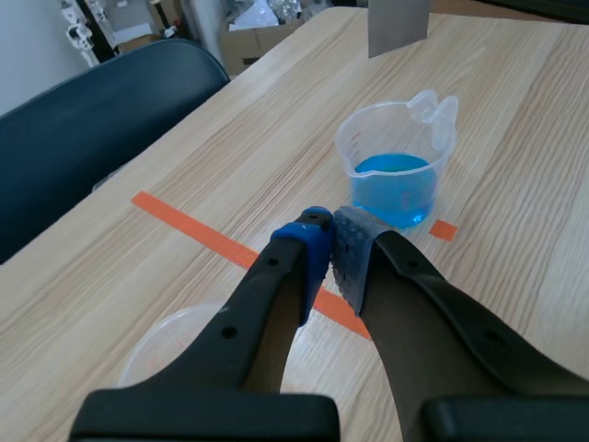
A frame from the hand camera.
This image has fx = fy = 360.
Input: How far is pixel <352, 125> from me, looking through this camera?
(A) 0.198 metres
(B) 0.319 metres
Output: B
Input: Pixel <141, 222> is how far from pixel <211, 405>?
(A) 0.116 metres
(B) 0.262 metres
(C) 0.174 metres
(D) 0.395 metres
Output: D
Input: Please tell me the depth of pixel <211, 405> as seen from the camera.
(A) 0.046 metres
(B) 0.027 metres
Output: A
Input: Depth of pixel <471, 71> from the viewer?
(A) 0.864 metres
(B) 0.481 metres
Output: B
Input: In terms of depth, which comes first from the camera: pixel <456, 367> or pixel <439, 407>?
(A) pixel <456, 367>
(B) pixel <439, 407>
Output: B
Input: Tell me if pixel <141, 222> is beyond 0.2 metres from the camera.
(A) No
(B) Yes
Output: B
